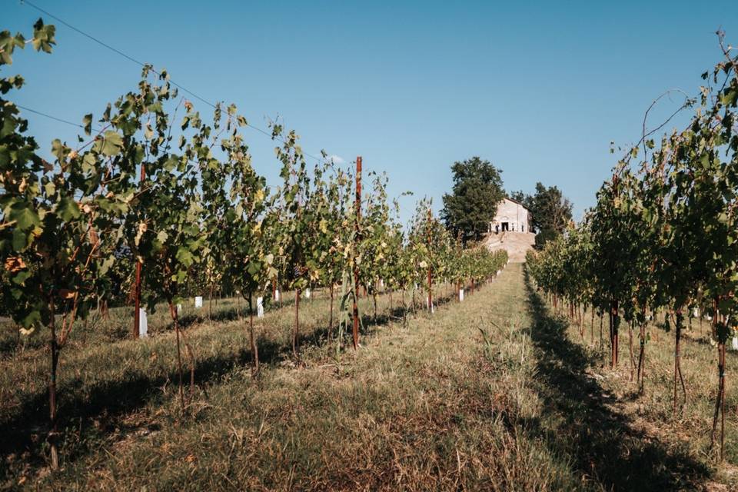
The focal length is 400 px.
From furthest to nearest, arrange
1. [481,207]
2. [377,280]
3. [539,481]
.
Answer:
1. [481,207]
2. [377,280]
3. [539,481]

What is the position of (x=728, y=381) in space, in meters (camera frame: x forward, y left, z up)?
(6.66, -5.99, -2.26)

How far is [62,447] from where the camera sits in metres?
3.82

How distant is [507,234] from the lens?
7144cm

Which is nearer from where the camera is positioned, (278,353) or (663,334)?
(278,353)

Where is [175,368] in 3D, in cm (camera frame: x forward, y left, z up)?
(647, 313, -199)

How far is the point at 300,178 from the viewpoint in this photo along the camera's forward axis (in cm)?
677

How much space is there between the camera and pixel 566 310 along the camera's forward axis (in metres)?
17.5

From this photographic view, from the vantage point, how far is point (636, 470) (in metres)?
3.71

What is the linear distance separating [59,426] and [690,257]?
7009 mm

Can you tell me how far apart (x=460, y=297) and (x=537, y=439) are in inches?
602

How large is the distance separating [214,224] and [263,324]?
625 cm

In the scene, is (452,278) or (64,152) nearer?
(64,152)

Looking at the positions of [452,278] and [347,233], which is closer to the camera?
[347,233]

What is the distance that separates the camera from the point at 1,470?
133 inches

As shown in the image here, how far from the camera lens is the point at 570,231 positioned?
35.9 feet

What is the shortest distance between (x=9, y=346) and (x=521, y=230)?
257ft

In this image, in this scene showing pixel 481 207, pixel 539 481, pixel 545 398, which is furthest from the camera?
pixel 481 207

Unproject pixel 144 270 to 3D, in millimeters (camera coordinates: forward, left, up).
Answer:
(4398, 2467, -275)

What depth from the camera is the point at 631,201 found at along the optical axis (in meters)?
5.96

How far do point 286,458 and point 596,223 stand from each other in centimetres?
704

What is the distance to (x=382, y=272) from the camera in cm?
1058

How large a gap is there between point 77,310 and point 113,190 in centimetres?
119
